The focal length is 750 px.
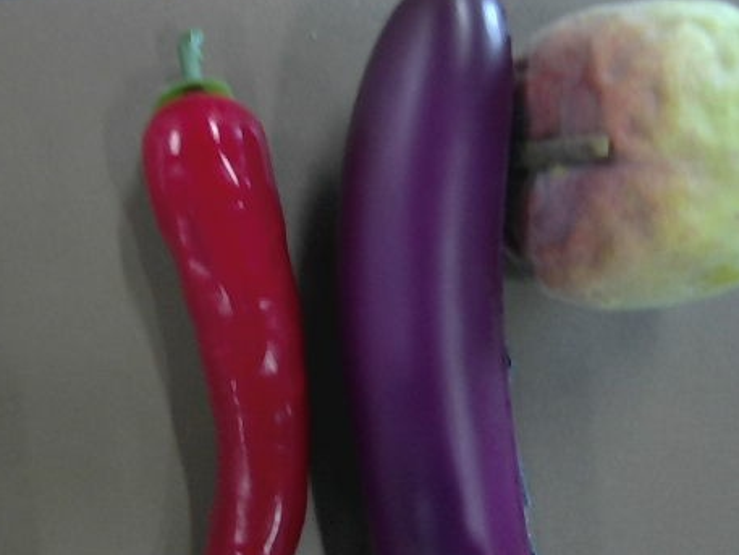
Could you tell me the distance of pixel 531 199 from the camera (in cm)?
18.9

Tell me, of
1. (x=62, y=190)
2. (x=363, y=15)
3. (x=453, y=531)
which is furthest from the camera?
(x=363, y=15)

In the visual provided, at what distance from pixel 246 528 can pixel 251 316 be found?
0.165 feet

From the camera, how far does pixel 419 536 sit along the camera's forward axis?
0.17 metres

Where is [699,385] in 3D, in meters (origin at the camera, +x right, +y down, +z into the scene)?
(0.099, 0.033, 0.235)

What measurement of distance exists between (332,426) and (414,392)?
1.63 inches

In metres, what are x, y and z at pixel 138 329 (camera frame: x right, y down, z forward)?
(-0.062, 0.014, 0.198)

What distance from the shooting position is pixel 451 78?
172mm

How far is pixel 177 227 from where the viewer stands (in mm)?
177

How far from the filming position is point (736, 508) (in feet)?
0.77

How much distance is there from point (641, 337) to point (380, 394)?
9.7 cm

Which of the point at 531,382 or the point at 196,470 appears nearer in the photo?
the point at 196,470

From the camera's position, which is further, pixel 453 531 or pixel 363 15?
pixel 363 15

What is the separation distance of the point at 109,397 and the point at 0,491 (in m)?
0.04

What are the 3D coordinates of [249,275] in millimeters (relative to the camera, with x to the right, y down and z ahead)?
(-28, 0, 177)

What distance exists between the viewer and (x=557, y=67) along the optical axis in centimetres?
17.9

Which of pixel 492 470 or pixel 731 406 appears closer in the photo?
pixel 492 470

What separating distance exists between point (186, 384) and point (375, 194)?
0.07 meters

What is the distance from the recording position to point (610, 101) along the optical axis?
0.17 meters

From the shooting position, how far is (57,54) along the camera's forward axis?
20.0 centimetres

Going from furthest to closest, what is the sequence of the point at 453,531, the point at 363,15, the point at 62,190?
the point at 363,15 → the point at 62,190 → the point at 453,531

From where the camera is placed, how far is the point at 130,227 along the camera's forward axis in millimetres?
200
